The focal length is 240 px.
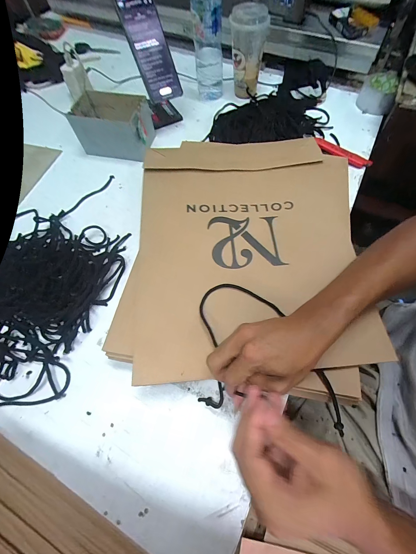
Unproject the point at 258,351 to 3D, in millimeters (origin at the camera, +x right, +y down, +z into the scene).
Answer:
(49, 72, 223)

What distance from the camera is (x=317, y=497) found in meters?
0.151

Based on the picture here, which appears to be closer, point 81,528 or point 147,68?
point 81,528

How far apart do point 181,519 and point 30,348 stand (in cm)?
30.7

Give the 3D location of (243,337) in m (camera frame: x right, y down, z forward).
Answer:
(0.038, 0.063, 0.241)

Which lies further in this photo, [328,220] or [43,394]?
[328,220]

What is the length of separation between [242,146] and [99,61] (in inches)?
27.02

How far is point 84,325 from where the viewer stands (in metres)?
0.379

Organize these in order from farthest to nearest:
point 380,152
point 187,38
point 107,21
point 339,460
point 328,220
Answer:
point 107,21, point 187,38, point 380,152, point 328,220, point 339,460

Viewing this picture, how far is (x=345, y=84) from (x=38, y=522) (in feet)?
3.336

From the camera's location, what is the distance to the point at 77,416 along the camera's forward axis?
1.045 feet

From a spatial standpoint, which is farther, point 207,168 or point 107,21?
point 107,21

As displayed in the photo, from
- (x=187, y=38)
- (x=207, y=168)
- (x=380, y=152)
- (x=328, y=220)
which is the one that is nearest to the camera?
(x=328, y=220)

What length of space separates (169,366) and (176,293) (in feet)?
0.347

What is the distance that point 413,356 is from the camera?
1.141 ft

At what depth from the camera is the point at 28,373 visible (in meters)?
0.353

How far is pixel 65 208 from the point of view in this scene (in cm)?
51.6

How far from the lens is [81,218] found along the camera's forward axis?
493mm

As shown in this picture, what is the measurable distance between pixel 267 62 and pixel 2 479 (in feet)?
3.269

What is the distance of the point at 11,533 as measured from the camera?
0.661 ft

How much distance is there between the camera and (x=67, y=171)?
1.868 feet

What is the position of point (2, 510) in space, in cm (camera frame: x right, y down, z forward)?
(-19.1, 22.0, 22.0)

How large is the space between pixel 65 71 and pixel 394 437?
0.934 metres
